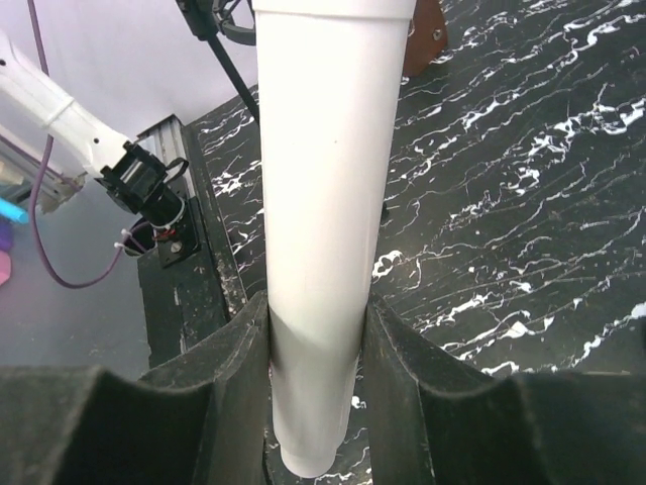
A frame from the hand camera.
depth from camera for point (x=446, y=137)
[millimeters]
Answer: 552 mm
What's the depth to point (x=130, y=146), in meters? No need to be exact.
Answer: 0.55 m
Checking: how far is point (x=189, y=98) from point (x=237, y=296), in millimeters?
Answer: 519 mm
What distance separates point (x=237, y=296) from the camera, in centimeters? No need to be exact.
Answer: 54 cm
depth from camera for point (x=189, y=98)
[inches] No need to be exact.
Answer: 33 in
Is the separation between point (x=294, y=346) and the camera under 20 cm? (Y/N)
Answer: Y
